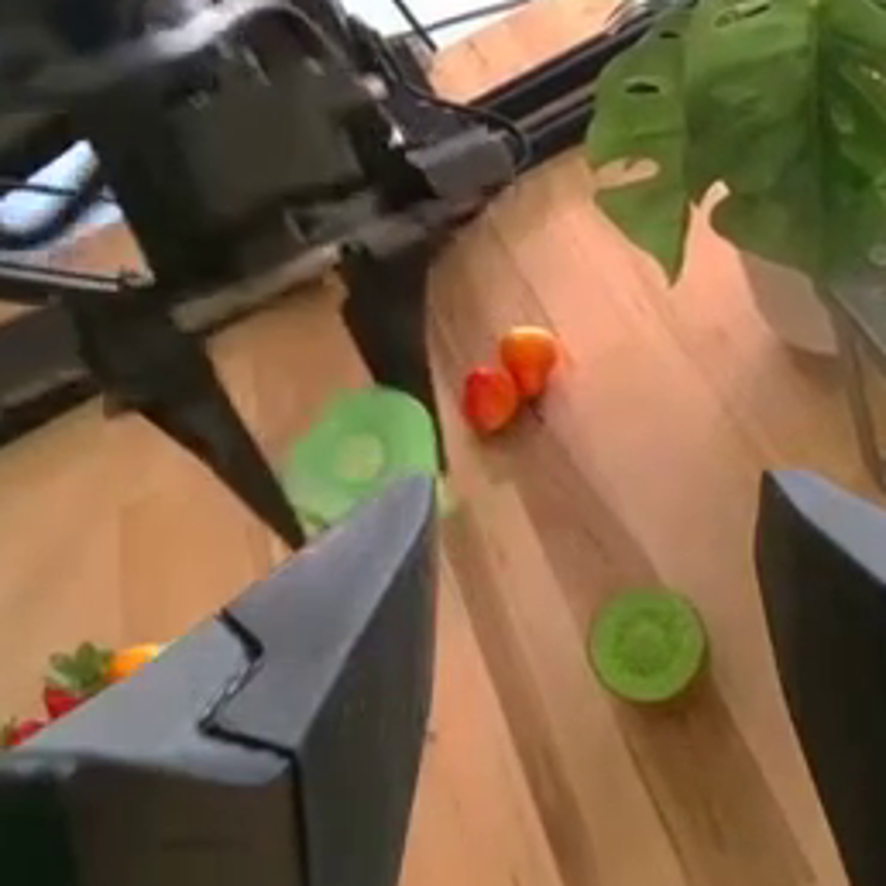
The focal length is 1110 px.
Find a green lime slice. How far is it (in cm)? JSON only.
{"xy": [650, 640], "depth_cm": 44.3}
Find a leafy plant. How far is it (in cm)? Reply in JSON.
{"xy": [788, 91], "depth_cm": 37.7}
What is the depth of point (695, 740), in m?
0.444
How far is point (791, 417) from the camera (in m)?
0.529
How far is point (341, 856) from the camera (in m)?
0.067
